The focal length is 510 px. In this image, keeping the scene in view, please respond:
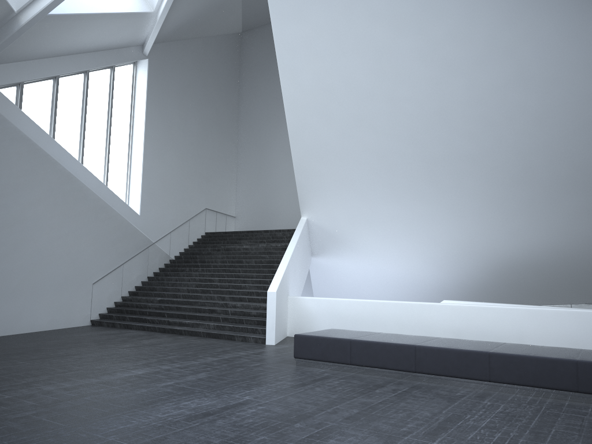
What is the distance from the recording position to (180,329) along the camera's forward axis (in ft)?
45.1

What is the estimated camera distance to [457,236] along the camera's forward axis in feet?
48.0

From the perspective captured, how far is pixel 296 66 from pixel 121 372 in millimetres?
8593

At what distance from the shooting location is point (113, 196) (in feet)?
55.8

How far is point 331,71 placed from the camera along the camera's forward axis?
1276cm

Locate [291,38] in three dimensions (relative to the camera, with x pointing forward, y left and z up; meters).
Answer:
(12.67, 0.11, 4.53)

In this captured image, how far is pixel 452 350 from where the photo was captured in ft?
26.0

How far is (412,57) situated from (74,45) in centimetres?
959

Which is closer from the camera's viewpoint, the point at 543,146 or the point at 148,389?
the point at 148,389

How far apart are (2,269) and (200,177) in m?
11.2

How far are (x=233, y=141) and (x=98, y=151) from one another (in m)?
10.1

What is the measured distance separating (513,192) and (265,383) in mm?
8018

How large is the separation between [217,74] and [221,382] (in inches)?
774

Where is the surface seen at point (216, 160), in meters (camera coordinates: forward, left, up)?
(24.61, 3.82, 2.96)

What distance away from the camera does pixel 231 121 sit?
26.4m

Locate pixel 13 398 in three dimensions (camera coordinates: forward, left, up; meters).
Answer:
(6.53, 3.60, -2.24)

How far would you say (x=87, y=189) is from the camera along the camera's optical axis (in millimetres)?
15759

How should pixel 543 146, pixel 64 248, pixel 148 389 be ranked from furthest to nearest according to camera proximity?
pixel 64 248, pixel 543 146, pixel 148 389

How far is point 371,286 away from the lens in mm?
19175

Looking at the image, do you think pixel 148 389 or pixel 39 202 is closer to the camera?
pixel 148 389

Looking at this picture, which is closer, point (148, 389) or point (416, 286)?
point (148, 389)

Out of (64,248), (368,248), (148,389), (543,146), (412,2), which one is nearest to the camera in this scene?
(148,389)

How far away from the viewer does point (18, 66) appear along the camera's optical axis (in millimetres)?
13266
